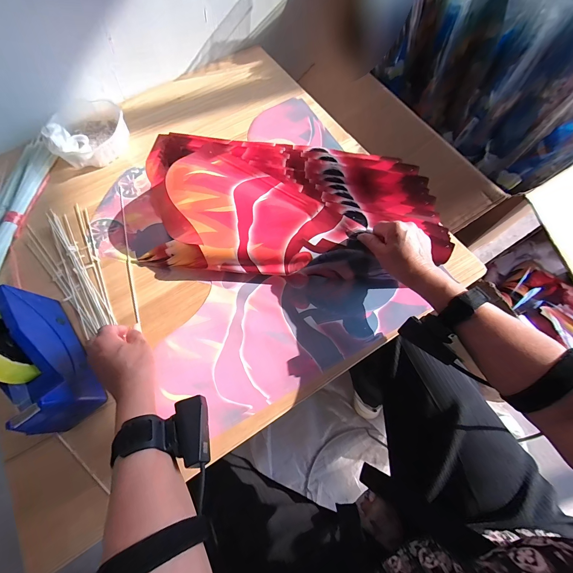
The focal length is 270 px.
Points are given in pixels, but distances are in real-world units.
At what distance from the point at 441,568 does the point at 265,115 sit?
0.779 m

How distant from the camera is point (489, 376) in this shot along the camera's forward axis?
313 millimetres

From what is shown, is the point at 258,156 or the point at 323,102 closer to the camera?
the point at 258,156

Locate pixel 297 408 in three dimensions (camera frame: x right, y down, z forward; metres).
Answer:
(0.033, 0.378, 0.839)

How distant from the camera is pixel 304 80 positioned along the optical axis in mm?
760

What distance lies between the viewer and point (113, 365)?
32.7 centimetres

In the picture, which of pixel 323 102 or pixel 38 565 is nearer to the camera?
pixel 38 565

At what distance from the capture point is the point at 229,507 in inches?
17.01

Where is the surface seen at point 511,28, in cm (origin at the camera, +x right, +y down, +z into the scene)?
(48.6, -55.8, 58.6)

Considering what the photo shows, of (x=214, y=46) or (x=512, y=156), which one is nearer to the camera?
(x=512, y=156)

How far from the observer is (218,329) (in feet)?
1.427

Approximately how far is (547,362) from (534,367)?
0.041 ft

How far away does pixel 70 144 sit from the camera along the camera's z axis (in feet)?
1.832

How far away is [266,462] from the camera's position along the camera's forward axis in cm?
79.9

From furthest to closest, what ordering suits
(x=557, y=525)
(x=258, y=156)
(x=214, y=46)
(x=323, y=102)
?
(x=323, y=102), (x=214, y=46), (x=258, y=156), (x=557, y=525)

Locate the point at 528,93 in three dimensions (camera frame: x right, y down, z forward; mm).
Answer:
(527, -419, 589)

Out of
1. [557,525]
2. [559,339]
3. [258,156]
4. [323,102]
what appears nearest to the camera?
[557,525]

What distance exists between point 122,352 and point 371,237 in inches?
14.99

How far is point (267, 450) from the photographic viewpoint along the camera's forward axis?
809 millimetres

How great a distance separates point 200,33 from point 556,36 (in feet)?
2.417

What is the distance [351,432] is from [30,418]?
775 millimetres

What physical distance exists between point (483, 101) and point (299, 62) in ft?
1.584

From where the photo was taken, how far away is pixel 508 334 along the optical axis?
0.293m
